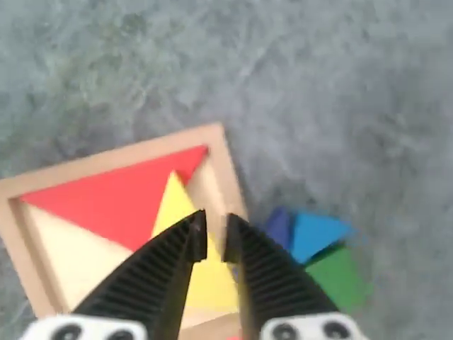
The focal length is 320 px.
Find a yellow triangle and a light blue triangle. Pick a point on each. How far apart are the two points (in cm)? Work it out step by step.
Yellow triangle: pixel (213, 290), depth ≈ 18.1 cm
Light blue triangle: pixel (316, 231), depth ≈ 18.4 cm
Gap across the image ≈ 6.7 cm
Depth gap = 18.4 − 18.1 = 0.3 cm
Straight-line distance = √(gap across the image² + depth gap²) = √(6.7² + 0.3²) = 6.7 cm
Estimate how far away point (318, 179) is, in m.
0.19
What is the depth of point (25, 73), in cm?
16.3
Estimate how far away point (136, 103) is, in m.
0.17
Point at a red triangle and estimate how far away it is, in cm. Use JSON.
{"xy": [115, 203], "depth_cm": 16.9}
